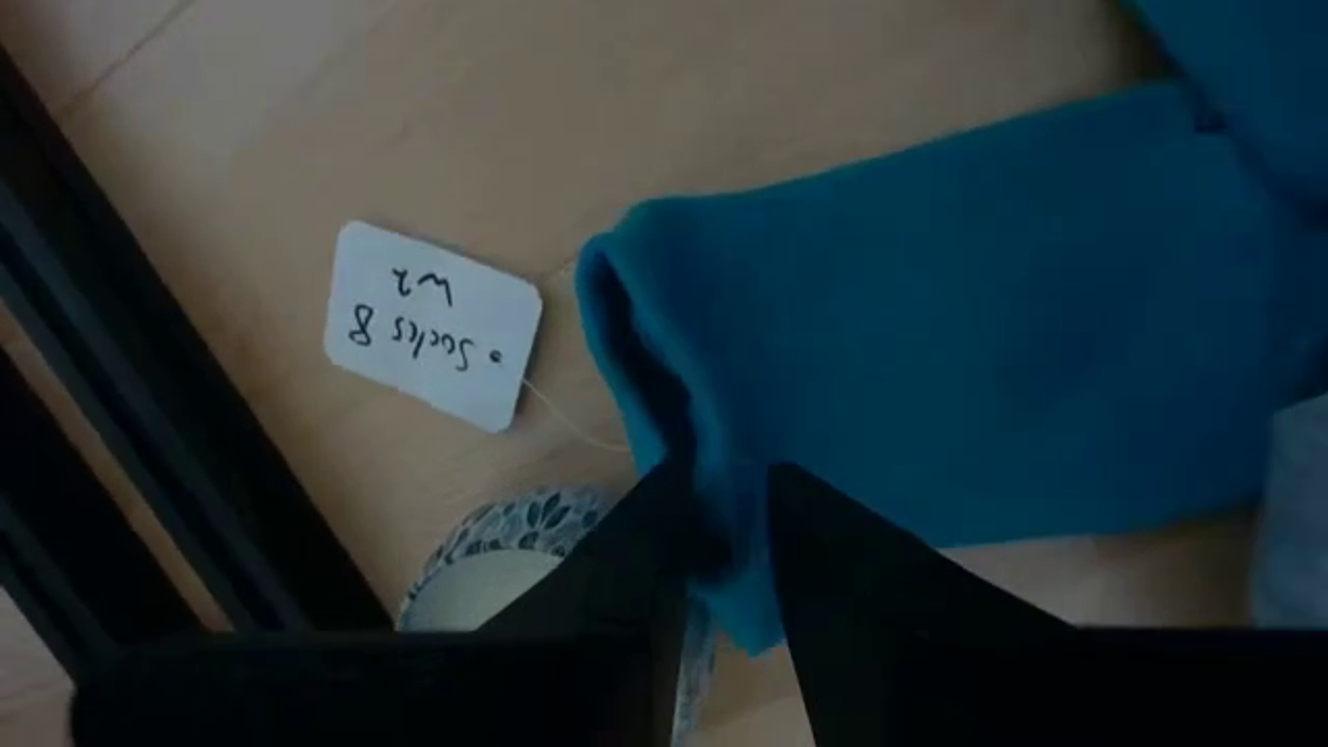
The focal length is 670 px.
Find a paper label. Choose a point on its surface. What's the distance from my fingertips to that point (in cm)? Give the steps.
Where the fingertips would meet: pixel (731, 497), depth ≈ 11.0 cm
Paper label: pixel (432, 328), depth ≈ 13.8 cm
Ahead = object depth - fingertip depth = 13.8 - 11.0 = 2.8 cm
Right of the fingertips ≈ -5.9 cm
Down from the fingertips ≈ -3.0 cm
Straight-line distance = √(ahead² + right² + down²) = √(2.8² + (-5.9)² + (-3.0)²) = 7.2 cm
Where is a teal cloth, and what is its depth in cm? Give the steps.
Pixel: (955, 355)
Edge pixels: (946, 138), (1069, 535)
Size in the image = √((1069 - 946)² + (535 - 138)²) = 416 px
True size ≈ 7.5 cm
Depth = focal length × true size / size in the image = 670 × 7.5 / 416 = 12.1 cm
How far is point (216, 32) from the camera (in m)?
0.135
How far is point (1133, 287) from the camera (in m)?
0.109
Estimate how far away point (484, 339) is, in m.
0.136
